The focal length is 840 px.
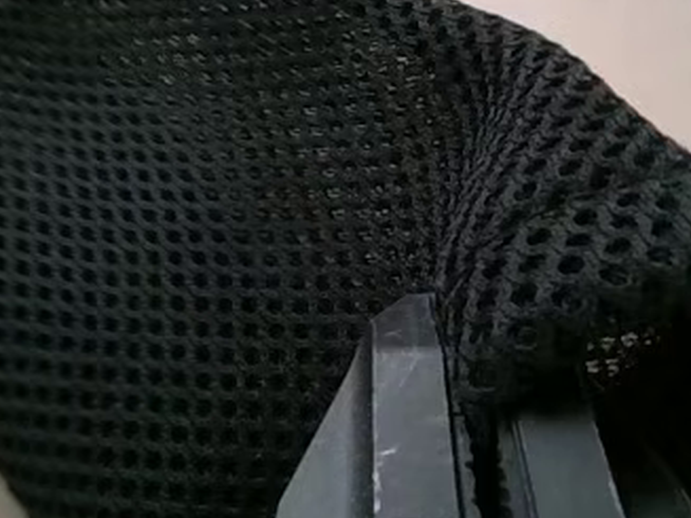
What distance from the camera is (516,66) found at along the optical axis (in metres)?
0.116

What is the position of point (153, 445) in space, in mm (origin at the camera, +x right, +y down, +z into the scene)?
(-25, 25, 111)

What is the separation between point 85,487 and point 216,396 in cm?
2.1

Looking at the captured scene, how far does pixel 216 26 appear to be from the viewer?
0.470 feet

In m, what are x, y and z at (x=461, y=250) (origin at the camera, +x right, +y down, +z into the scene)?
(0.012, -0.001, 0.084)

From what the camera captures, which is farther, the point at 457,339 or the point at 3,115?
the point at 3,115

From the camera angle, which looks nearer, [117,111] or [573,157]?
[573,157]

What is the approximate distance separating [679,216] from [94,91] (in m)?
0.103

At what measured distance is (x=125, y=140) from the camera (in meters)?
0.136

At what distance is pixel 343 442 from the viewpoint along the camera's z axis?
2.64 inches

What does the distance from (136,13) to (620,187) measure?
100mm

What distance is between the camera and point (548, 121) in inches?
3.73

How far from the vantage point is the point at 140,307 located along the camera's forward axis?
12.3 cm

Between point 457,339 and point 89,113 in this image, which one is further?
point 89,113

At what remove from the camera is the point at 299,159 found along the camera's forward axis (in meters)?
0.129

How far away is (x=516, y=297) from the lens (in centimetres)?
7.0
